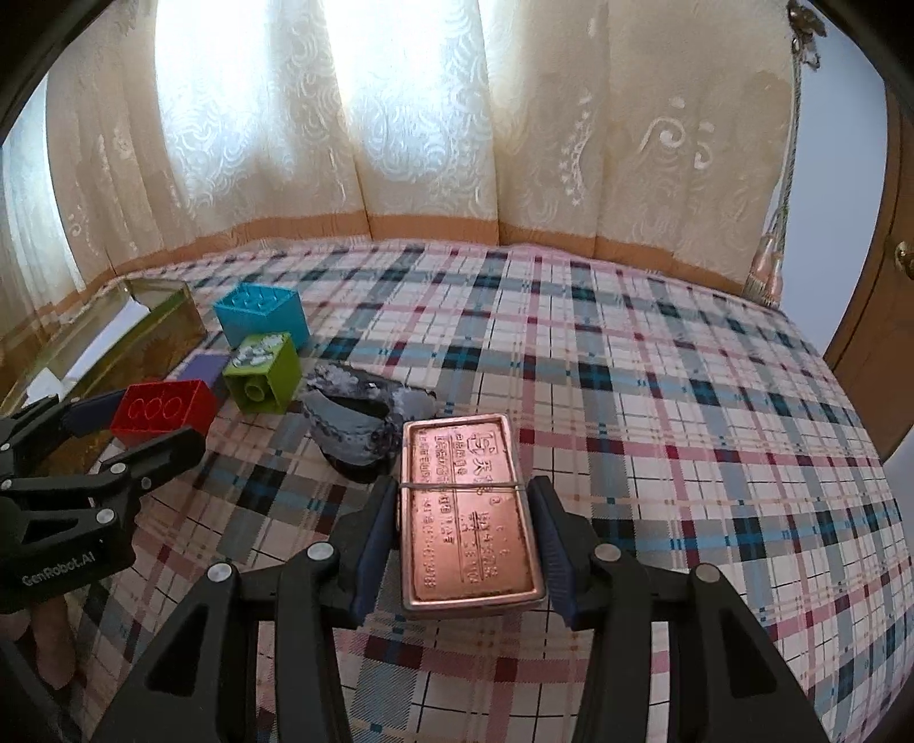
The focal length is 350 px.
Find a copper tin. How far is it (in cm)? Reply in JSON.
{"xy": [468, 553], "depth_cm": 9.6}
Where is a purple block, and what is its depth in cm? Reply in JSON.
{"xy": [204, 367], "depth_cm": 18.3}
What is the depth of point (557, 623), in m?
0.11
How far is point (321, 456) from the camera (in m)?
0.16
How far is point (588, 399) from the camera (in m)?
0.19
